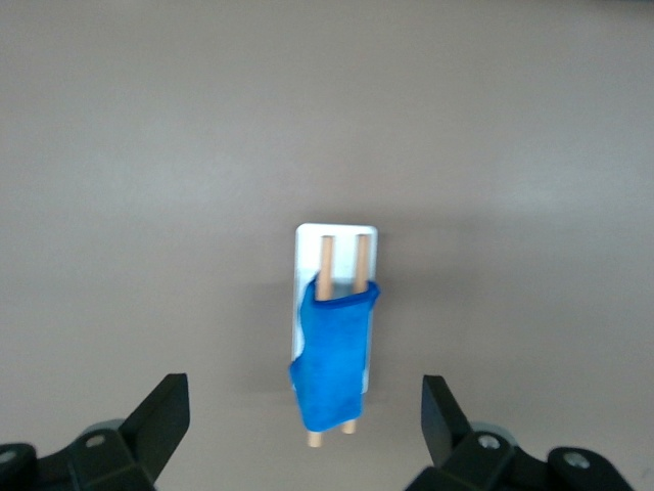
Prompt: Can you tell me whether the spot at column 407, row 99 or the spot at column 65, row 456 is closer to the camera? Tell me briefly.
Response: Closer: the spot at column 65, row 456

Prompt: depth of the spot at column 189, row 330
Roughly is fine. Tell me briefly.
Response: About 55 centimetres from the camera.

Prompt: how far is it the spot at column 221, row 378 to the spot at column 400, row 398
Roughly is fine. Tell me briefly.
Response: ~26 centimetres

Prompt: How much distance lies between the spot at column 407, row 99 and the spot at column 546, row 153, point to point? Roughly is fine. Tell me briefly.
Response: 21 centimetres

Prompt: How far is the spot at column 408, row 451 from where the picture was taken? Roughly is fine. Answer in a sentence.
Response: It's about 59 centimetres away.

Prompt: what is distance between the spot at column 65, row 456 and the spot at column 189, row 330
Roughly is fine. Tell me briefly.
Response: Estimated: 47 centimetres.

